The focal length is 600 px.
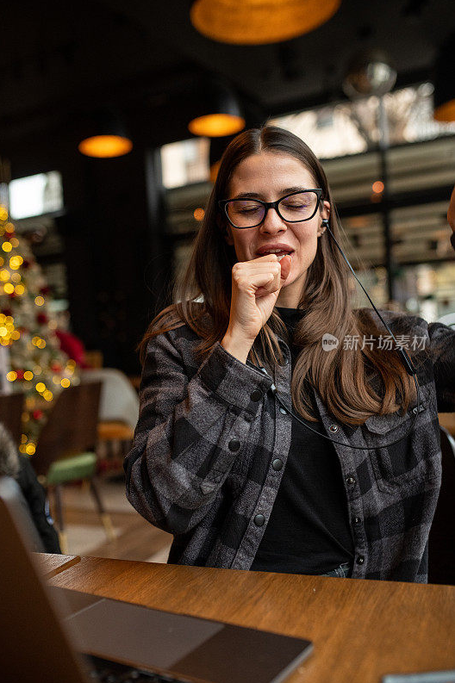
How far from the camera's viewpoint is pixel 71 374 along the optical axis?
5442 mm

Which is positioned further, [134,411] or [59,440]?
[134,411]

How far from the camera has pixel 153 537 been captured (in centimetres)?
358

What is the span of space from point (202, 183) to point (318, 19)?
4.78 m

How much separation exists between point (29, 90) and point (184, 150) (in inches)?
78.3

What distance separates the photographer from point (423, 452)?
1.13 m

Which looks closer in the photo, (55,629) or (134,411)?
(55,629)

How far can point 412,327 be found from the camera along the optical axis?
1154mm

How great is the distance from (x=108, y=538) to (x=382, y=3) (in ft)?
15.4

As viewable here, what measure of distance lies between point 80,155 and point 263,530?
842cm

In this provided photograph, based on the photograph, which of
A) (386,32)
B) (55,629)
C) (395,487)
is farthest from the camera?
(386,32)

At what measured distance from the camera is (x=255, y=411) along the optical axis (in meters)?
0.99

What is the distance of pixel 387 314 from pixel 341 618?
71cm

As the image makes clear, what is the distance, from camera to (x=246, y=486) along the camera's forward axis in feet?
3.51

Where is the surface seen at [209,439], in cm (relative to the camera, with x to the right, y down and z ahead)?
(-3, 16, 97)

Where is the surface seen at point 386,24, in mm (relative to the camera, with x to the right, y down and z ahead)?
(1430, -2853, 5380)

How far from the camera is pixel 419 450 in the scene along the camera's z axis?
1.13 metres

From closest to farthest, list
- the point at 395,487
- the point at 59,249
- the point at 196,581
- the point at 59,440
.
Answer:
the point at 196,581 → the point at 395,487 → the point at 59,440 → the point at 59,249

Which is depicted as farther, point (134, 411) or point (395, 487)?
point (134, 411)

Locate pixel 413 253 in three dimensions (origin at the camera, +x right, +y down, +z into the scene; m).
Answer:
(2.00, -0.95, 6.44)

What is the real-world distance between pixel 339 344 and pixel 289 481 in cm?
28

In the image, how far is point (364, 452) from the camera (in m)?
1.11

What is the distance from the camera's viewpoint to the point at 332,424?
3.61 ft
